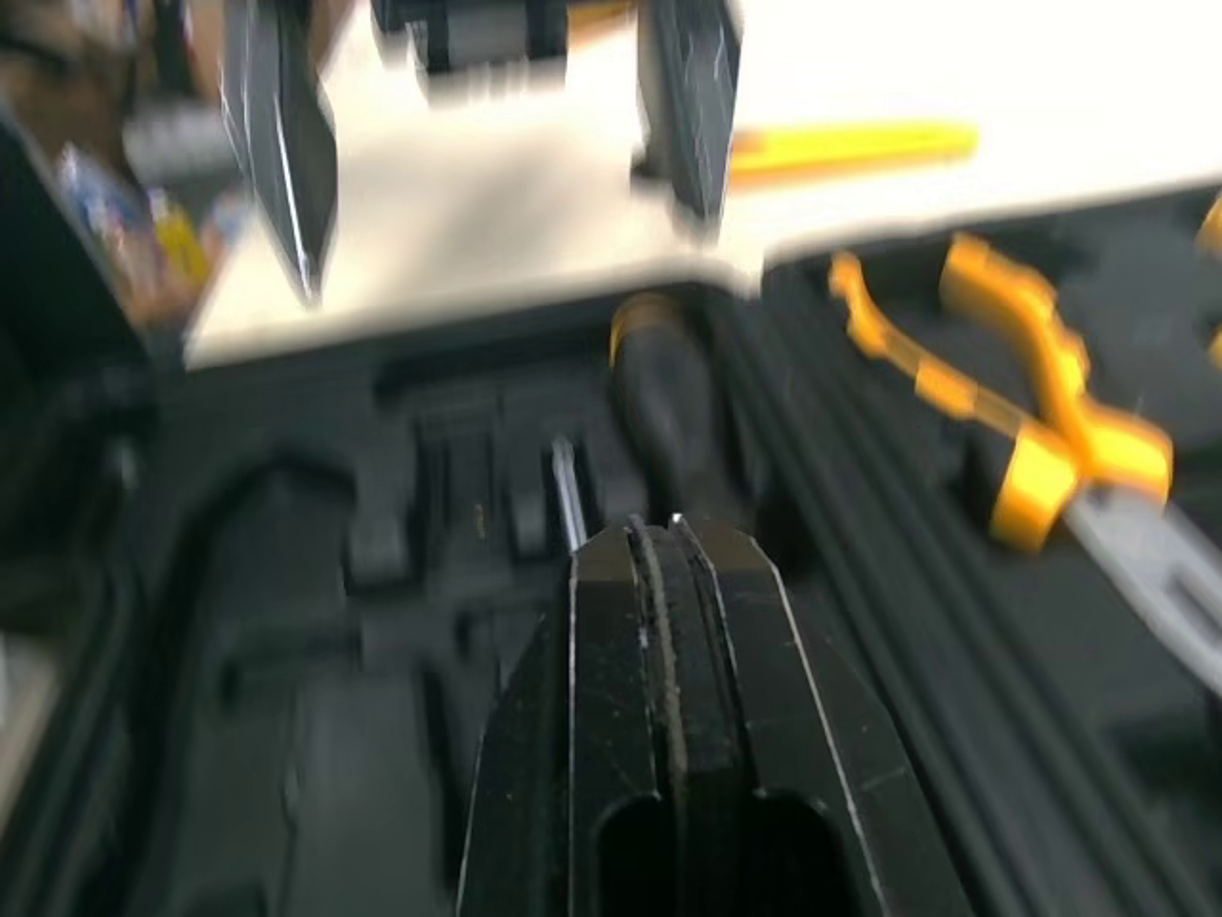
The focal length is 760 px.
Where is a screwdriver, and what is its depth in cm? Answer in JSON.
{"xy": [669, 392], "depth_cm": 17.6}
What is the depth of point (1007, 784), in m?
0.10
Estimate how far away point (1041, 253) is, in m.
0.21
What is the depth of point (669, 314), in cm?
20.0
